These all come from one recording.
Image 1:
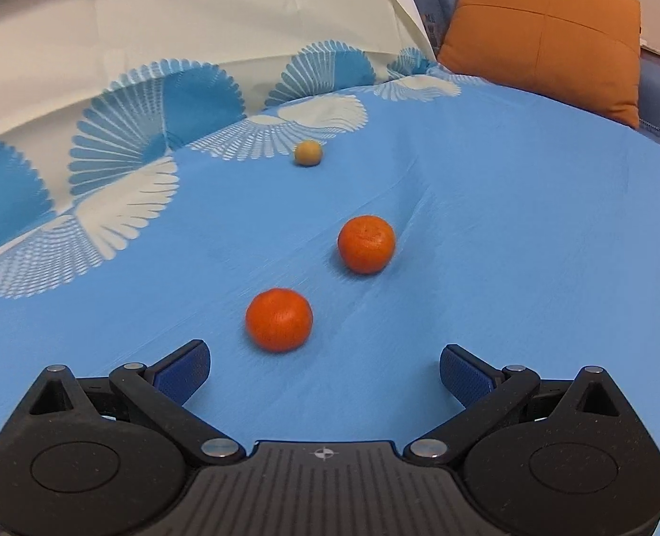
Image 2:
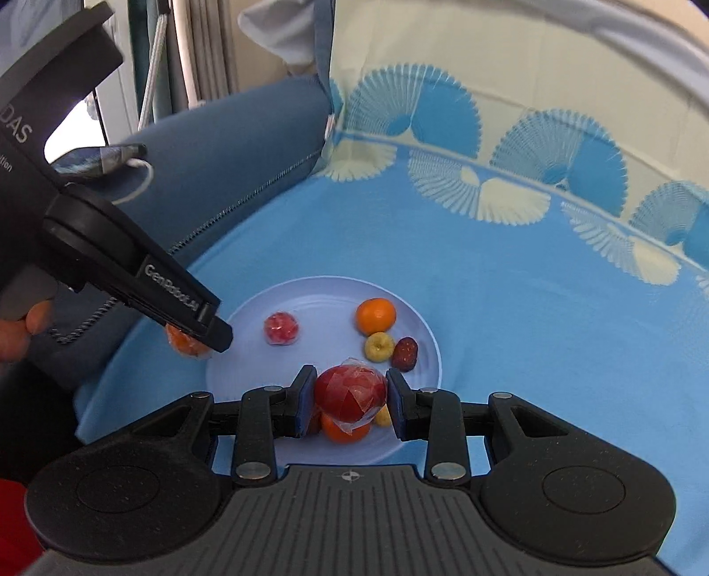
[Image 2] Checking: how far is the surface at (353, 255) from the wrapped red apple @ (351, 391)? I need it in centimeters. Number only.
30.4
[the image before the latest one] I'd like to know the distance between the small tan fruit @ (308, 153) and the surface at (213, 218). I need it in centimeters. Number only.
11.5
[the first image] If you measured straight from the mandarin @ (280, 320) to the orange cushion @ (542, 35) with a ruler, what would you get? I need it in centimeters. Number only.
84.5
